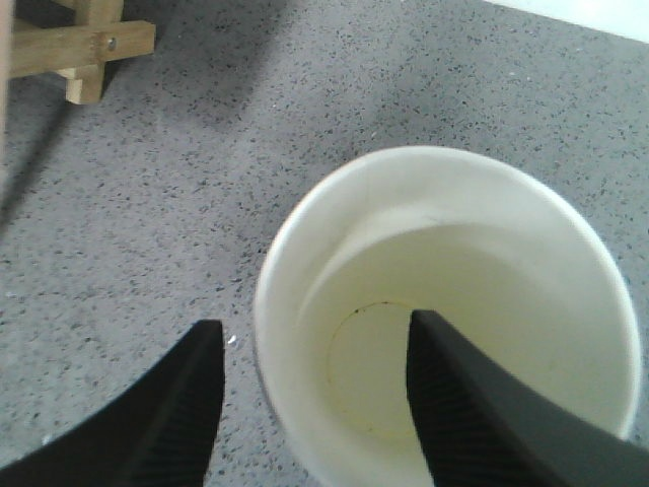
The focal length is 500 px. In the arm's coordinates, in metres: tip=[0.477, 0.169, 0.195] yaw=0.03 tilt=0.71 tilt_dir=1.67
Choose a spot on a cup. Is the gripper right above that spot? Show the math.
Cup: pixel (446, 304)
Where the gripper would land: (318, 361)
Error right in the picture ≈ 0.050 m
Error up in the picture ≈ 0.022 m
Picture right, in the arm's axes = (cos(yaw), sin(yaw)) = (cos(0.03), sin(0.03)) = (1.000, 0.030)
Picture up, in the arm's axes = (-sin(yaw), cos(yaw)) = (-0.030, 1.000)
Move = error right · picture right + error up · picture up = 0.050 · (1.000, 0.030) + 0.022 · (-0.030, 1.000) = (0.049, 0.024) m
Goal = tip + move = (0.477, 0.169) + (0.049, 0.024) = (0.526, 0.193) m
Length of the move = √(0.049² + 0.024²) = 0.055 m
Lined up (within 0.02 m)? 0.055 ≥ 0.02, so no
